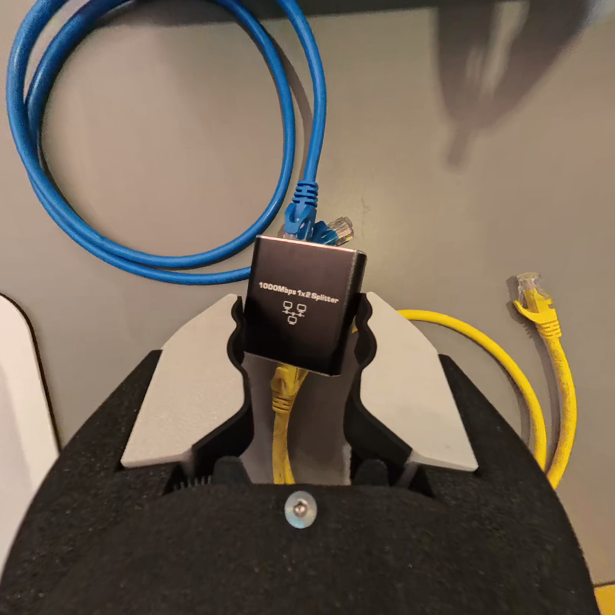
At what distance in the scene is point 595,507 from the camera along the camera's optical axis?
18.0cm

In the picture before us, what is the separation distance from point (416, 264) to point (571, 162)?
0.349 feet

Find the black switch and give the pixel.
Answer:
[301,306]

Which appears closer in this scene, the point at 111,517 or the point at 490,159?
the point at 111,517

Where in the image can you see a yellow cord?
(282, 406)

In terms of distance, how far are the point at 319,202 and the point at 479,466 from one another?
0.140 meters

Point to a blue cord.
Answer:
(167, 256)

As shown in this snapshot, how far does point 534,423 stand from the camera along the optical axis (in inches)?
6.50

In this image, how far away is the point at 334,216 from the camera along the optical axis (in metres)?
0.160

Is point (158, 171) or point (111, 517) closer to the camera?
point (111, 517)

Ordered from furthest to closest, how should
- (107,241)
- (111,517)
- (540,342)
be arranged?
(540,342)
(107,241)
(111,517)

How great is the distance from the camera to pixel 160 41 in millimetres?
148

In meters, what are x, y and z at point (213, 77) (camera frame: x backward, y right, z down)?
(-0.151, -0.050, -0.122)

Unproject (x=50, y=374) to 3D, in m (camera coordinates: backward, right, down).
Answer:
(-0.156, -0.147, 0.038)

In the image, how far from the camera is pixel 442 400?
2.93 inches

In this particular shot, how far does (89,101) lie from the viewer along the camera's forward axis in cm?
14.8

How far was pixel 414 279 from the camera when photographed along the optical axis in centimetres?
16.4

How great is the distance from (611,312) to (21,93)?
0.347m

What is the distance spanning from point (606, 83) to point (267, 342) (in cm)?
23.8

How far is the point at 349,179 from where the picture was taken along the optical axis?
15.8 cm
